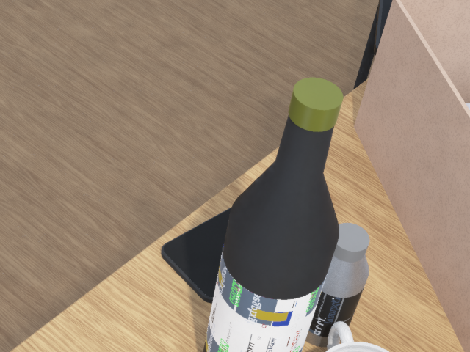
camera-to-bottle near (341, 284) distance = 70.7 cm.
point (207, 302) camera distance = 78.3 cm.
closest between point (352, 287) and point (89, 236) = Point (352, 287).
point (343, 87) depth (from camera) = 256.5 cm.
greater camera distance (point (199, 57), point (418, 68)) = Point (199, 57).
